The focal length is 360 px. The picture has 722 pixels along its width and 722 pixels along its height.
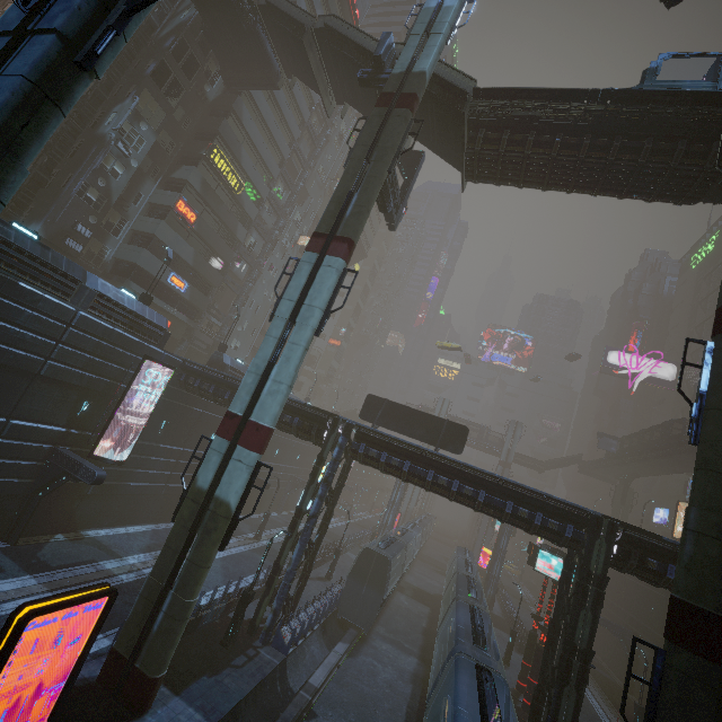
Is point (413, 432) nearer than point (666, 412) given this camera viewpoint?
Yes

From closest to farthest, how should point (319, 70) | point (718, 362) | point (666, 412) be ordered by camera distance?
1. point (718, 362)
2. point (319, 70)
3. point (666, 412)

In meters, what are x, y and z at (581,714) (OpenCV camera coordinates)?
(15.18, 24.34, 24.84)

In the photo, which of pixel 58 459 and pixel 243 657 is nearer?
pixel 243 657

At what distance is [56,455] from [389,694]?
74.1 feet

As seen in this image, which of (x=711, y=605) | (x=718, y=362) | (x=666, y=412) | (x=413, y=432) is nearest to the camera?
(x=711, y=605)

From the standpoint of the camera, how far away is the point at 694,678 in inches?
349

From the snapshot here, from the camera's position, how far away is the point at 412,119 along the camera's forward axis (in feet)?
60.1

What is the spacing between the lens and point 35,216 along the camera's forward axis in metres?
25.8

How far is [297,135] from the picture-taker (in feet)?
145

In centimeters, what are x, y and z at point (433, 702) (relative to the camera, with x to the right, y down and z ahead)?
(290, 1358, 1437)

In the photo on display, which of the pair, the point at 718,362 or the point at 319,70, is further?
the point at 319,70

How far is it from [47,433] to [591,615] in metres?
27.5

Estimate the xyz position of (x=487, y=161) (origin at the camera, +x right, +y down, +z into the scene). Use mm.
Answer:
(7125, -11178, 20266)

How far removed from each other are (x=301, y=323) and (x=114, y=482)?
717 inches

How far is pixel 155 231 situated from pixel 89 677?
3011cm

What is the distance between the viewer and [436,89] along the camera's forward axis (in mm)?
20391

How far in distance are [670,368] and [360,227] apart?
290ft

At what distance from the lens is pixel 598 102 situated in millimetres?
17250

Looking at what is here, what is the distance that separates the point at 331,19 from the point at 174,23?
1544 centimetres

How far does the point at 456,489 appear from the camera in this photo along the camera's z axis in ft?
60.5

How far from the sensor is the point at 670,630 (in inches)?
372

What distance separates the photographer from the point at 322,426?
22000 millimetres
